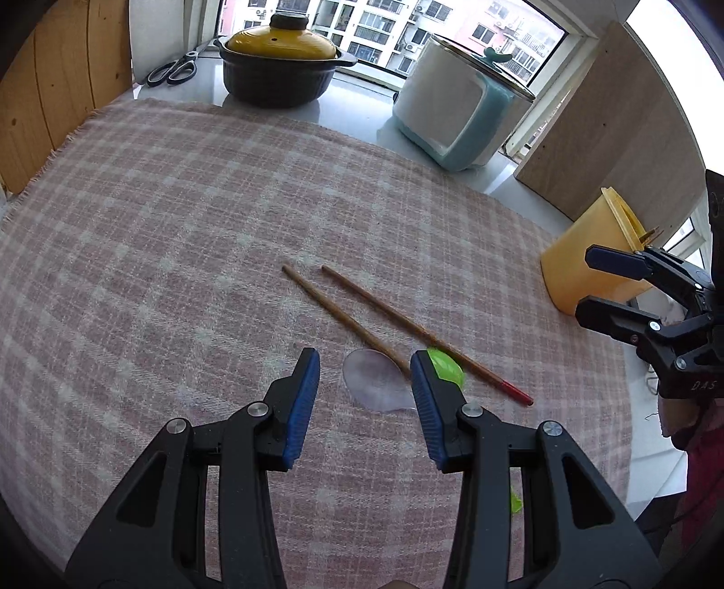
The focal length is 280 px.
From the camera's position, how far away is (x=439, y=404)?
0.082 metres

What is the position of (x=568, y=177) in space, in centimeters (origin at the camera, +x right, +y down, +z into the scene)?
(38.8, -20.4, 39.1)

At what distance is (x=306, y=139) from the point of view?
271 mm

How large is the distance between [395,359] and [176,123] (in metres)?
0.340

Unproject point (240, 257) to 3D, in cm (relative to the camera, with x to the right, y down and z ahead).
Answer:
(-8.8, -2.1, 18.8)

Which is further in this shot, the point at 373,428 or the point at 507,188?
the point at 507,188

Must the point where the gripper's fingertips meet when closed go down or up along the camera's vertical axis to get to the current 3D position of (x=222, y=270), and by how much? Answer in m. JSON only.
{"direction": "up", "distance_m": 0.046}

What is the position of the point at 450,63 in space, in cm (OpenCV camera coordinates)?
(10.2, -25.7, 23.4)

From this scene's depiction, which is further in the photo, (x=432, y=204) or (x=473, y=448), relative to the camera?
(x=432, y=204)

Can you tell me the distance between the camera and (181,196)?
0.191 meters

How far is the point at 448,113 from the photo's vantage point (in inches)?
10.85

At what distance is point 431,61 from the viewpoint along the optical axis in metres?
0.252

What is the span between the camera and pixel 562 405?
8.77 inches

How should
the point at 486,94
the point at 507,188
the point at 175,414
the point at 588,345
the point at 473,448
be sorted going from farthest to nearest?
the point at 507,188
the point at 588,345
the point at 486,94
the point at 175,414
the point at 473,448

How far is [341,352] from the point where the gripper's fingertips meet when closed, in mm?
53

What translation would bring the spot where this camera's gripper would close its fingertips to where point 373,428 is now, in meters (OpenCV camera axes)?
(0.007, 0.057, 0.033)

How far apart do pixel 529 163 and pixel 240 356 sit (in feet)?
1.676

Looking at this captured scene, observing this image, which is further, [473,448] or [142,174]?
[142,174]

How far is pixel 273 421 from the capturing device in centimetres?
7.2

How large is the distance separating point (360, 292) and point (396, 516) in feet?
0.535

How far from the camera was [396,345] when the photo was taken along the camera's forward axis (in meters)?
0.197

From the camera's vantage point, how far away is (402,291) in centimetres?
22.0

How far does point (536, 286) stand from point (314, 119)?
34.2 cm

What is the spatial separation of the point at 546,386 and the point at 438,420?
0.232m

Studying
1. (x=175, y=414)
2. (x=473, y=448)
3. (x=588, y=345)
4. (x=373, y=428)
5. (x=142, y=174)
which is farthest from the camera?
(x=588, y=345)

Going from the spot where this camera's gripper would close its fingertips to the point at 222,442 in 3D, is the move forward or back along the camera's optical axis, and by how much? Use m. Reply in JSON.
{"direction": "back", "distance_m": 0.071}
